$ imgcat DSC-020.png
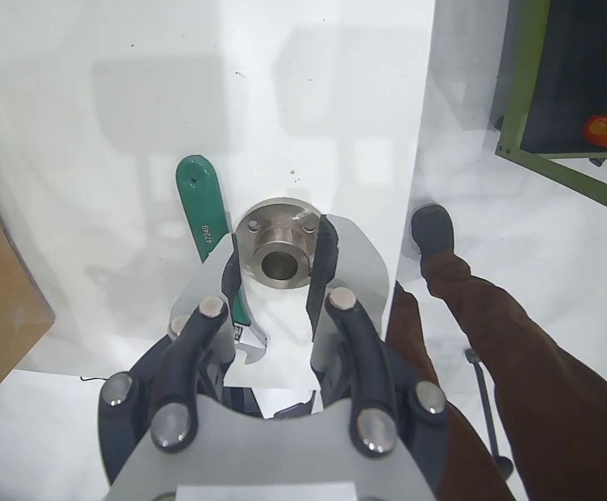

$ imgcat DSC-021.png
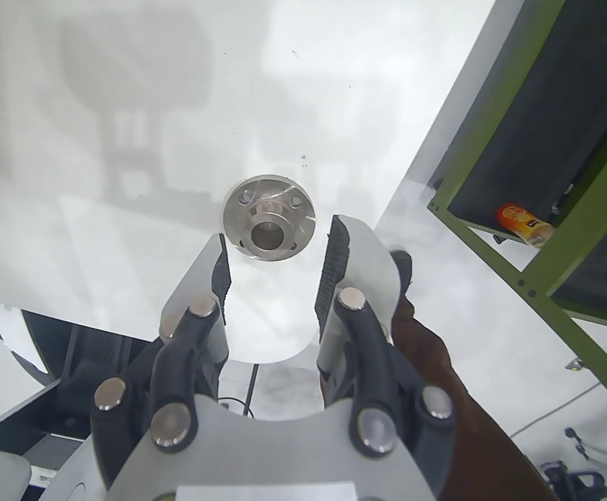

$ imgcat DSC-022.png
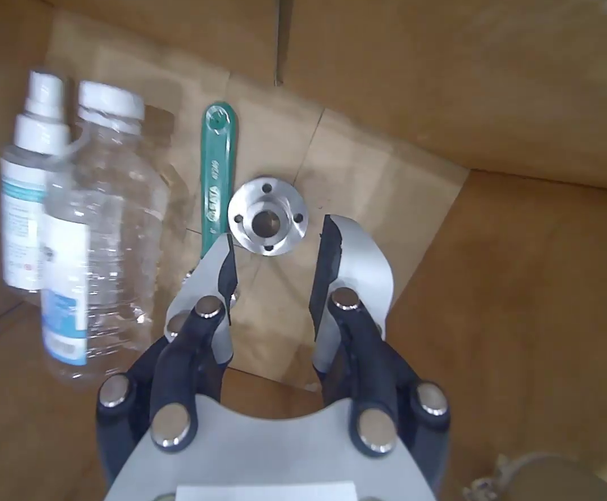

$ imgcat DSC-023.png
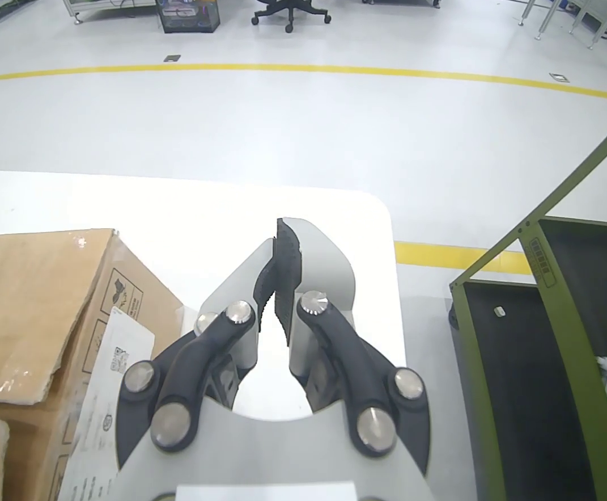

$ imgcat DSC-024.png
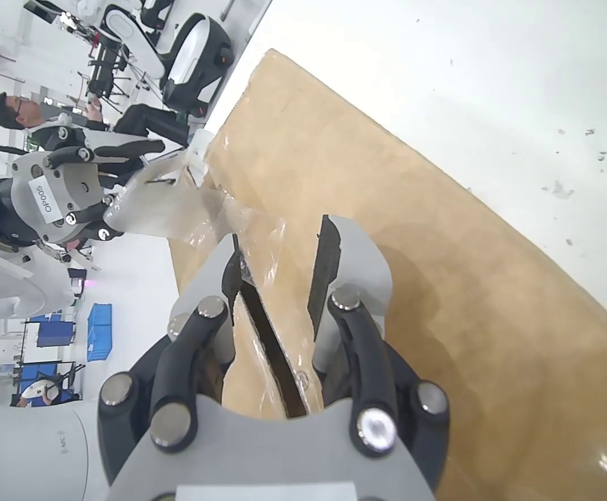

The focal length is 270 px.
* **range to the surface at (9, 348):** 3.981 m.
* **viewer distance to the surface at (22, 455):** 0.337 m.
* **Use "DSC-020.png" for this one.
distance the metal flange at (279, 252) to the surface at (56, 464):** 3.195 m.
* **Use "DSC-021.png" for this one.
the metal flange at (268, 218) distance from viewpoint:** 0.149 m.
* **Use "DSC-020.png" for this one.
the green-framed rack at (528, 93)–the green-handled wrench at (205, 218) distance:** 0.706 m.
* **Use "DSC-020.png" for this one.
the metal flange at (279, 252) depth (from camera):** 0.137 m.
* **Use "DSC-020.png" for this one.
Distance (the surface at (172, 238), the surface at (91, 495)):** 3.518 m.
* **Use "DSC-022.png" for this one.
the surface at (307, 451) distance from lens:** 0.057 m.
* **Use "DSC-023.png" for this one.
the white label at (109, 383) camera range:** 0.177 m.
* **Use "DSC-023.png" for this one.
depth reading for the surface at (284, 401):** 0.283 m.
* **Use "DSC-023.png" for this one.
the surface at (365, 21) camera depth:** 2.308 m.
